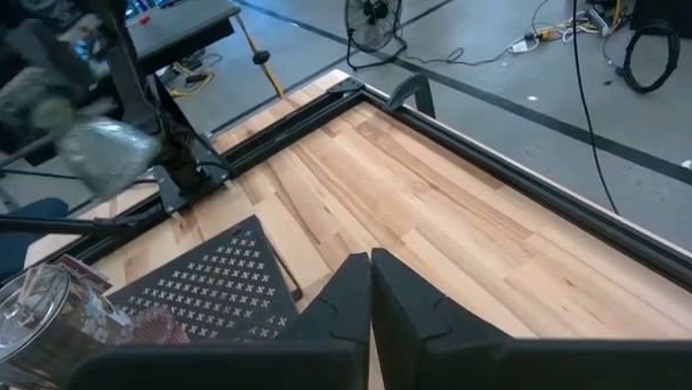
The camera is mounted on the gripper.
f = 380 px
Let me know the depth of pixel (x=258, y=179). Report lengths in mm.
Roughly 671 mm from the viewpoint.
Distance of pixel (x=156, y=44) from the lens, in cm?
Estimated at 104.4 cm.
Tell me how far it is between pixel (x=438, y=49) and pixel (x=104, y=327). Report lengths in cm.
Just about 280.0 cm.
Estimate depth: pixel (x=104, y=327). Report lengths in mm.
Its depth is about 269 mm.
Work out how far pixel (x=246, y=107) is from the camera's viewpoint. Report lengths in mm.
Close to 2877 mm.
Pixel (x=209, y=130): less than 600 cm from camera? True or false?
True
